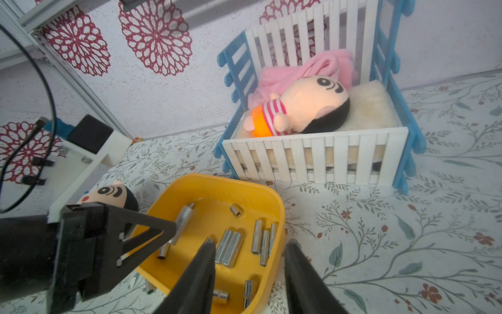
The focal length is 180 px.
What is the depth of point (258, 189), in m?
0.28
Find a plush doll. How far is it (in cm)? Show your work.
Location: (311, 108)
Endpoints: (253, 108), (349, 101)
Size in the image = sqrt((349 - 253)^2 + (108 - 101)^2) = 96 px
Real size ≈ 16.0 cm
Distance = focal length * real size / size in the image = 180 * 16.0 / 96 = 30.0 cm
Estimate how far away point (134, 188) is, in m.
0.51
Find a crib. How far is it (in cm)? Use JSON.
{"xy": [263, 46], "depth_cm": 44.2}
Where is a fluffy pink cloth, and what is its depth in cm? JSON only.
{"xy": [330, 63], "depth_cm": 32.2}
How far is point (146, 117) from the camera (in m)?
0.70
